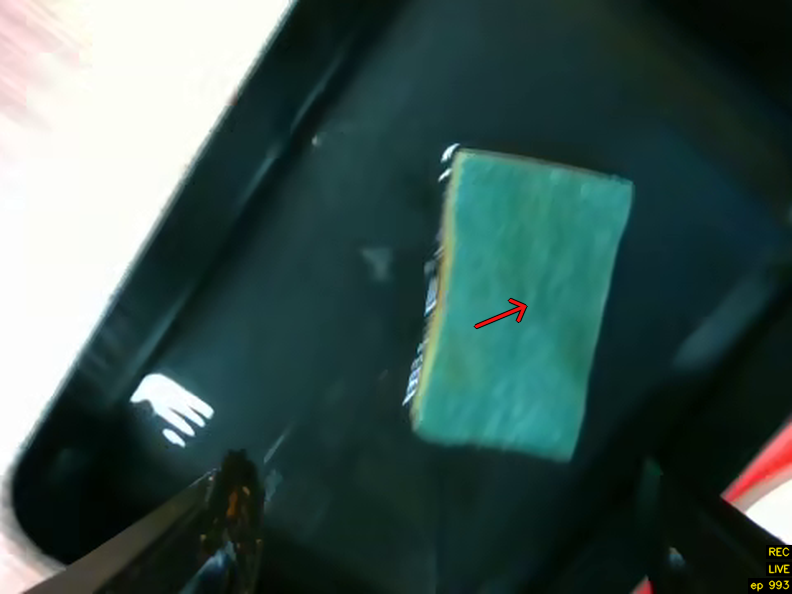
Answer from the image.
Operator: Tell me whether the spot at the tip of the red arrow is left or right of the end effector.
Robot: right
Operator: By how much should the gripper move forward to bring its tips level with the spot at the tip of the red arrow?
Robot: 7.4 cm
